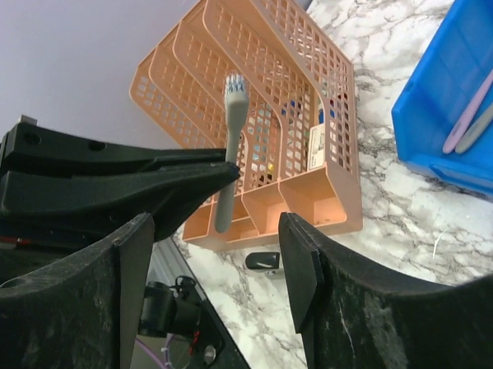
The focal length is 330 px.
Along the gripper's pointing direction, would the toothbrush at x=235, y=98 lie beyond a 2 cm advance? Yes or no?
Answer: yes
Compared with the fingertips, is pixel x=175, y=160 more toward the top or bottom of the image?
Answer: Pixel x=175, y=160 is nearer the top of the image than the fingertips.
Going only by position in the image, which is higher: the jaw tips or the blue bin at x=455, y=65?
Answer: The blue bin at x=455, y=65 is higher in the image.
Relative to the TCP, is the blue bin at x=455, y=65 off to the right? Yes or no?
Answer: yes
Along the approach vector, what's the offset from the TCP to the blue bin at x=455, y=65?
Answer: The blue bin at x=455, y=65: 0.251 m.
